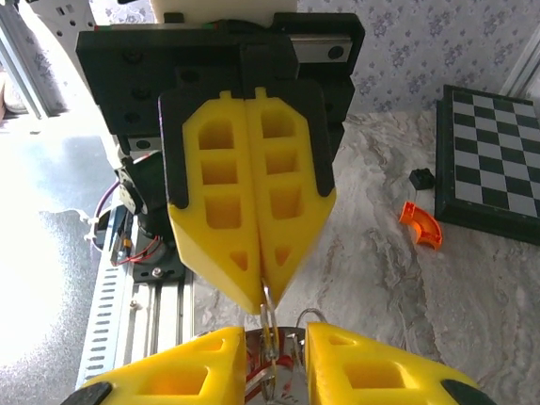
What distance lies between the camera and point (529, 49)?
0.772 m

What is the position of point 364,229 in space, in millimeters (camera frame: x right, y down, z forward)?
(147, 42, 572)

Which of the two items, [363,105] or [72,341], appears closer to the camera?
[72,341]

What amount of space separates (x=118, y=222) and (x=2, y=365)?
8.91 inches

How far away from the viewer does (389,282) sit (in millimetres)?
513

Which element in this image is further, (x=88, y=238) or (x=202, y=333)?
(x=88, y=238)

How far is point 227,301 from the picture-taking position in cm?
48.6

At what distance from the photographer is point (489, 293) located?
1.660 feet

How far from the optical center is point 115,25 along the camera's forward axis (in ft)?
0.409

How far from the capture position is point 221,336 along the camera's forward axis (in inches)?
3.30

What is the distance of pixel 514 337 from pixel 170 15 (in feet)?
1.770

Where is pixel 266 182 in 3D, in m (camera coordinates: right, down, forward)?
(-0.001, -0.006, 0.110)

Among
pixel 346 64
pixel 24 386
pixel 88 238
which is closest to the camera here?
pixel 346 64

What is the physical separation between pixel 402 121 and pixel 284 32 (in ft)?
2.258

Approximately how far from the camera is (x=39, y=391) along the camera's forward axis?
41.0 cm

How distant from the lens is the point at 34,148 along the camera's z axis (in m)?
0.668

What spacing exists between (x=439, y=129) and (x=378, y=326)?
43.6 cm
